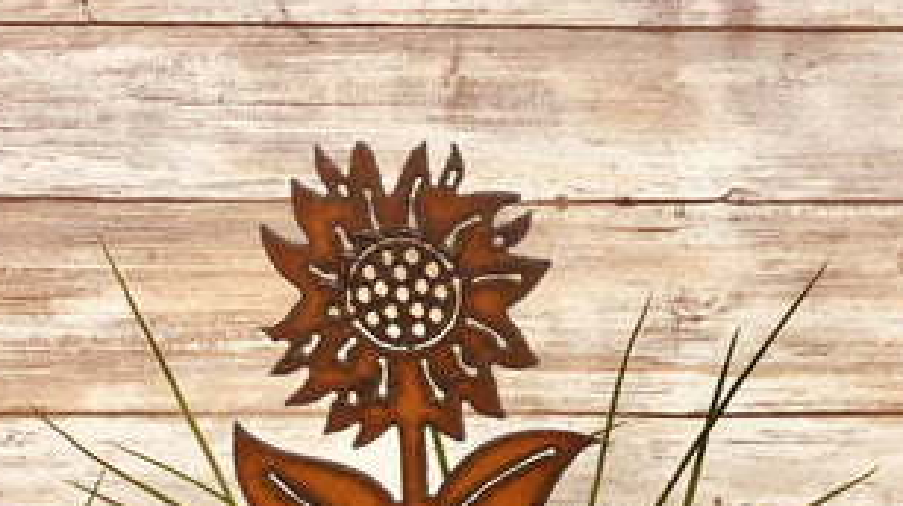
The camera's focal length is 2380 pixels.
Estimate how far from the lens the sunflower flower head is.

27.9 inches

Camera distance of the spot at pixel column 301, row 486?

28.2 inches

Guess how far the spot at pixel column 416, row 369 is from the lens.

28.2 inches

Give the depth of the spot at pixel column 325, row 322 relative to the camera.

28.1 inches

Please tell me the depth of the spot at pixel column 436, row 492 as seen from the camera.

28.5 inches

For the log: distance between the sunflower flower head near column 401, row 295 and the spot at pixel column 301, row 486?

2.6 inches

